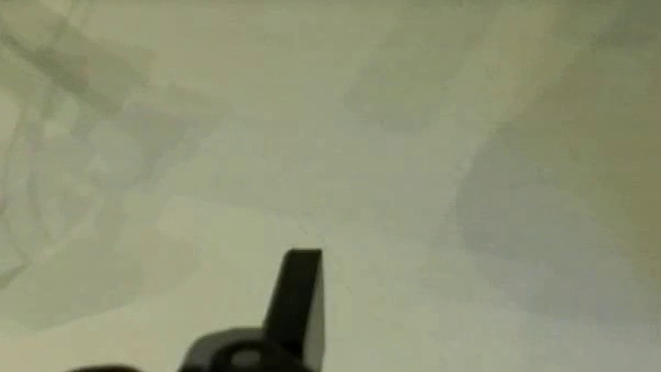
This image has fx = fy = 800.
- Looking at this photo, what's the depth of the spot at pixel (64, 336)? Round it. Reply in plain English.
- The distance from the camera to the spot at pixel (64, 336) comes out to 60 cm.
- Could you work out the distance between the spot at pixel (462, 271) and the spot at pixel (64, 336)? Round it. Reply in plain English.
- The spot at pixel (462, 271) and the spot at pixel (64, 336) are 29 cm apart.
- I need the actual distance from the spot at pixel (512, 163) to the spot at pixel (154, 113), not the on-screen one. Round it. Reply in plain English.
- Between the spot at pixel (512, 163) and the spot at pixel (154, 113), the distance is 26 cm.
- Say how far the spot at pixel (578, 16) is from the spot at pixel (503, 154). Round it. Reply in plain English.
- The distance of the spot at pixel (578, 16) from the spot at pixel (503, 154) is about 11 cm.
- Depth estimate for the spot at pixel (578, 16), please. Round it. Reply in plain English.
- The depth at the spot at pixel (578, 16) is 54 cm.
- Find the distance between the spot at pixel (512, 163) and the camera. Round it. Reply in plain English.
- The estimated depth of the spot at pixel (512, 163) from the camera is 55 cm.
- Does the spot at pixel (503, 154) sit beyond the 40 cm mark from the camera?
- Yes
